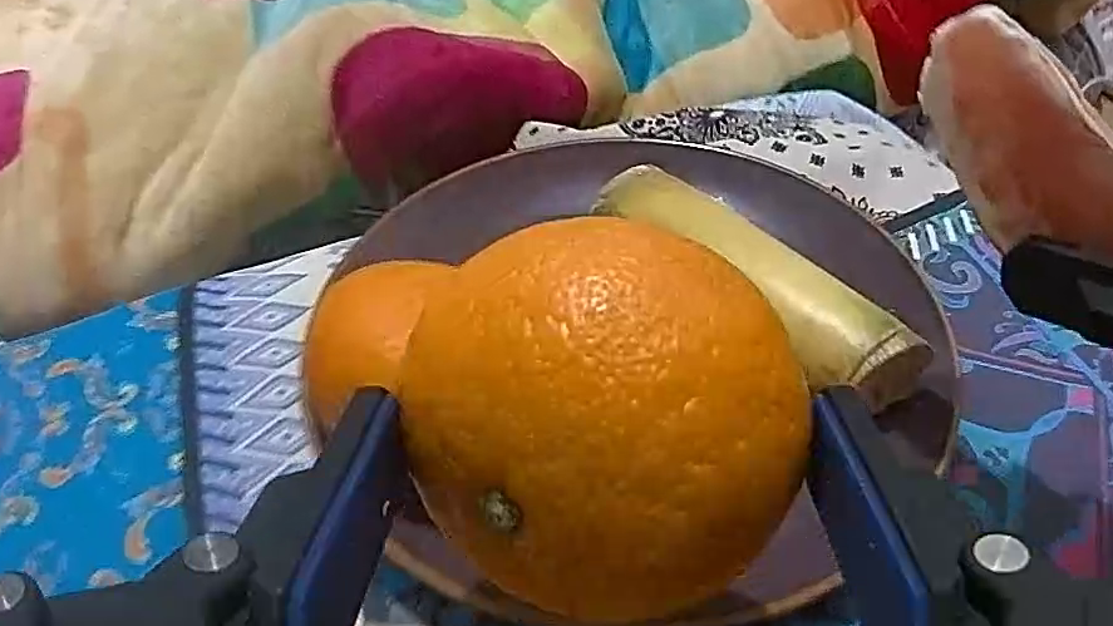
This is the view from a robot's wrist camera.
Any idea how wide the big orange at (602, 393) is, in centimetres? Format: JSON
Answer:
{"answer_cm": 5.9}
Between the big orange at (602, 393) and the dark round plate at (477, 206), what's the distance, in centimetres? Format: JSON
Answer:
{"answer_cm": 18.8}
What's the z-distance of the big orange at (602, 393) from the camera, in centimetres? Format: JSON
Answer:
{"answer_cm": 9.5}
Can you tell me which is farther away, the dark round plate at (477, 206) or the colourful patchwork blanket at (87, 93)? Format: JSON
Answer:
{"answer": "colourful patchwork blanket"}
